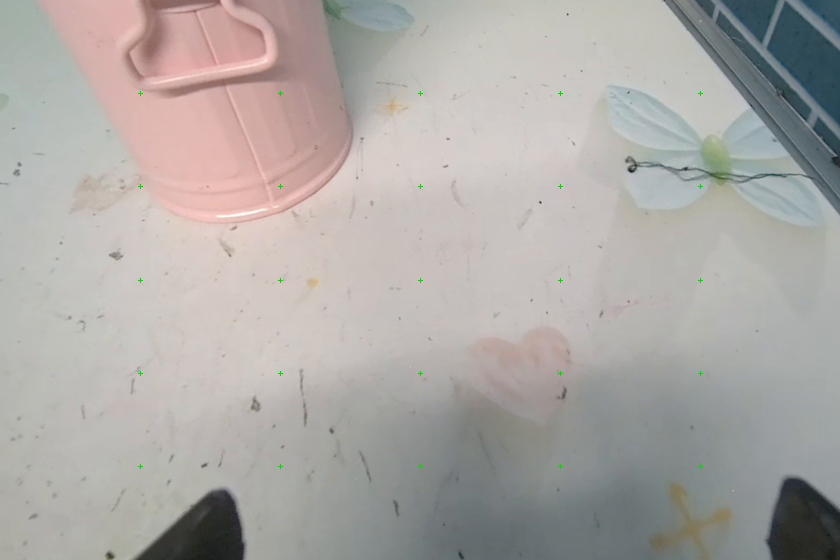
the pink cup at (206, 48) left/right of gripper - left
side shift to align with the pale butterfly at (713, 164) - right by 107 mm
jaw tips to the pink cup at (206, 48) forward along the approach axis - 116 mm
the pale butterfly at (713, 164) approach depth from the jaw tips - 179 mm
